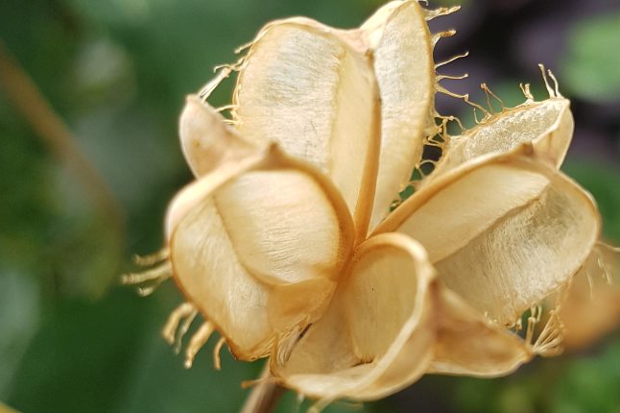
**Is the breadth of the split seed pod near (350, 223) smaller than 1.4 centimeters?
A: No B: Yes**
A: No

